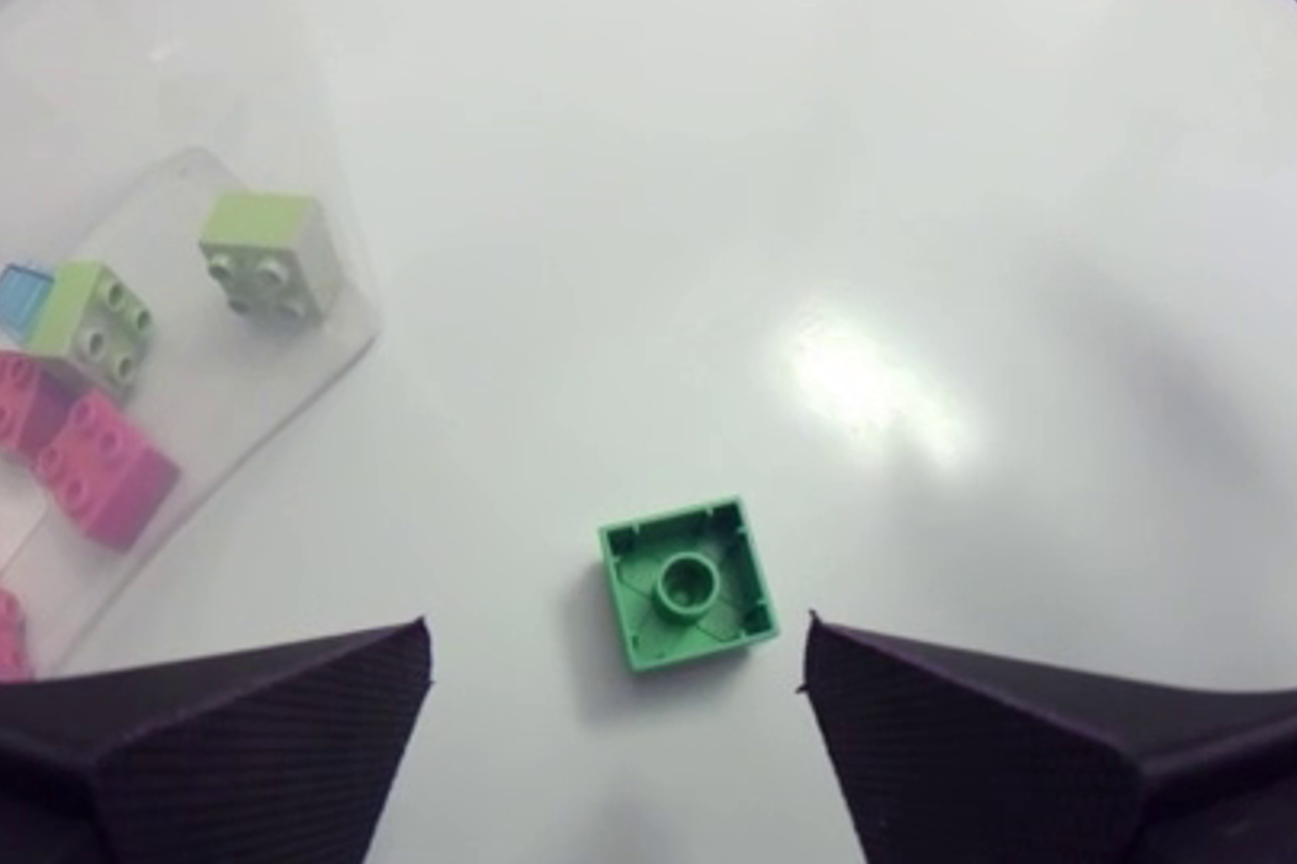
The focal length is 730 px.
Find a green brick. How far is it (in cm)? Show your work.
Pixel: (691, 599)
Edge pixels: (614, 601), (758, 568)
Span in pixels = sqrt((758 - 614)**2 + (601 - 568)**2) = 148 px
Actual span ~ 3.2 cm
Depth = focal length * actual span / span in pixels = 730 * 3.2 / 148 = 15.8 cm
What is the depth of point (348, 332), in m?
0.182
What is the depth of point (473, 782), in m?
0.153
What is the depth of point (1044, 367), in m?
0.192
